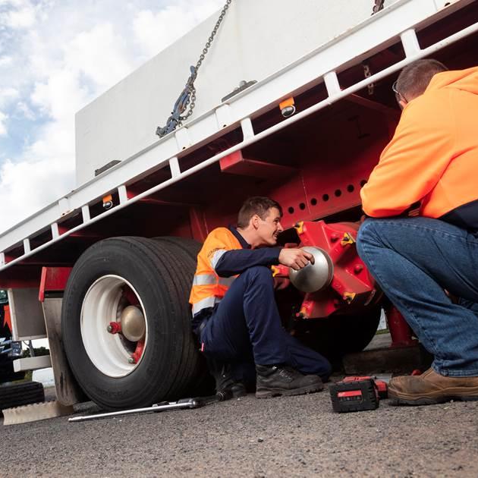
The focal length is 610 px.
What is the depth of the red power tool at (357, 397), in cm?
221.3
